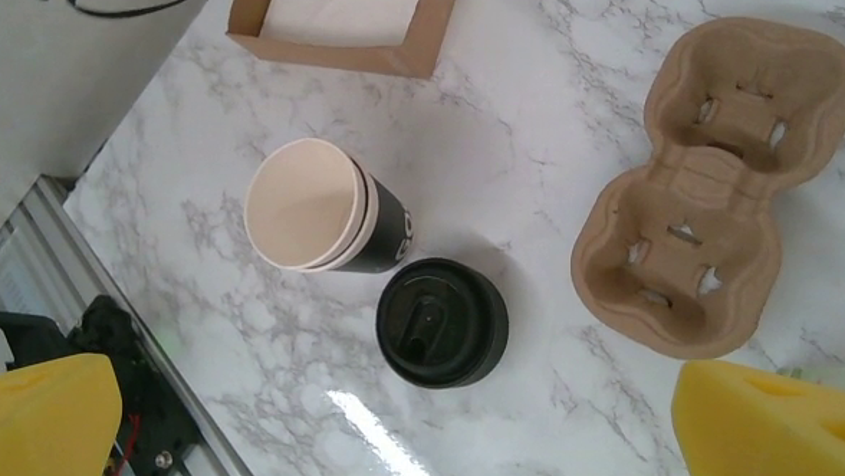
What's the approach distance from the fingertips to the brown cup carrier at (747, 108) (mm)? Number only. 292
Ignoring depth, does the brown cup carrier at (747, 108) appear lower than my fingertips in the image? no
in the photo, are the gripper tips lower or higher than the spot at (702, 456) higher
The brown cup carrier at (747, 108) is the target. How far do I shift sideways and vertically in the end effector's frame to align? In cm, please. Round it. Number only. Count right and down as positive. (24, 5)
